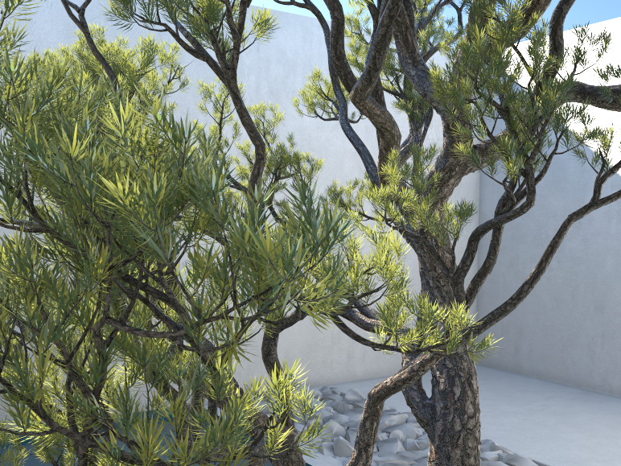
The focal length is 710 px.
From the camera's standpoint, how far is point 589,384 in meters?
5.33

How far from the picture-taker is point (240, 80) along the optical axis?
16.4 ft

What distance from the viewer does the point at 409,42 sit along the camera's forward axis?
2.01m

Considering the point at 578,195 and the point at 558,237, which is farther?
the point at 578,195

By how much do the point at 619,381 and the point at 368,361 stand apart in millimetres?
1877

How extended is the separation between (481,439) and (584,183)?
232 centimetres

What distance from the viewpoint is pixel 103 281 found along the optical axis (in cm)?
71

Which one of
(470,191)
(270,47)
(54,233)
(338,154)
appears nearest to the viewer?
(54,233)

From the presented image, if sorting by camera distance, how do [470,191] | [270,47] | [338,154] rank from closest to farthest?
[270,47] < [338,154] < [470,191]

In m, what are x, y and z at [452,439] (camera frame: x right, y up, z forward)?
(0.42, -0.60, 2.05)

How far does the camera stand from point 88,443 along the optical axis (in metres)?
0.67

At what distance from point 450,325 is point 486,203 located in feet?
17.5

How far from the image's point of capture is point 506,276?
237 inches

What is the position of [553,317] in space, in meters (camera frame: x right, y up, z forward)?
(1.94, -0.67, 5.62)

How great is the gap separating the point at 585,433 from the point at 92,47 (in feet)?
12.4

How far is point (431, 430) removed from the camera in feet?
6.91

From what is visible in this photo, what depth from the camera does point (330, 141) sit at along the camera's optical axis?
5.41m

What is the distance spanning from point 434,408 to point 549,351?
388 cm

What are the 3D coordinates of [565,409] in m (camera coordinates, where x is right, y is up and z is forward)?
(1.74, -1.20, 4.77)

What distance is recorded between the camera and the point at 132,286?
72 centimetres

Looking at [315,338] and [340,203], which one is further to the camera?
[315,338]

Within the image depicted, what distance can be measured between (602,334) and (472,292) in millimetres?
4068

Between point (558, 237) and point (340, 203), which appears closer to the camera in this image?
point (558, 237)
